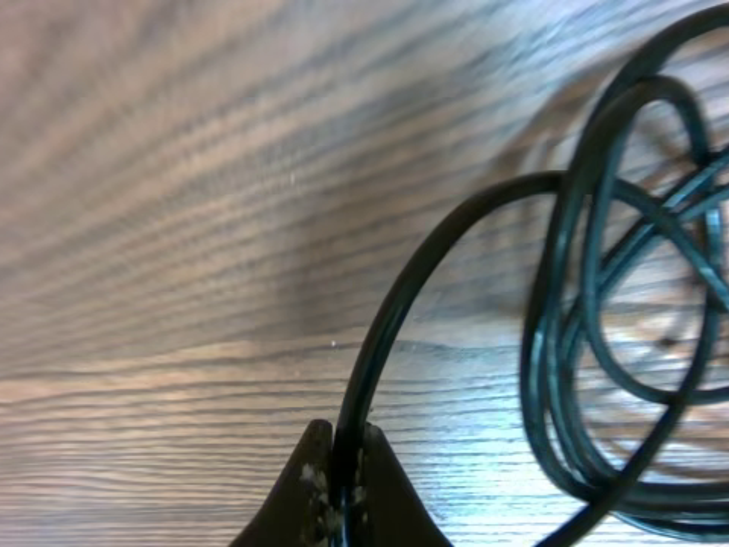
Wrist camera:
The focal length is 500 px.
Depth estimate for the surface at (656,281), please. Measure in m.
Maybe 0.150 metres.
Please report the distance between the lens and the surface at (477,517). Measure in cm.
Its depth is about 18.8 centimetres.
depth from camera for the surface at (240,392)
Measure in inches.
Approximately 7.5 inches.
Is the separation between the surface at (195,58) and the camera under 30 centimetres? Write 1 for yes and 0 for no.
1
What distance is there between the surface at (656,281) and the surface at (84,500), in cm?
My estimate is 25.3 centimetres.
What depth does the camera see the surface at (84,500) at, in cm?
The surface at (84,500) sits about 22.4 centimetres away.
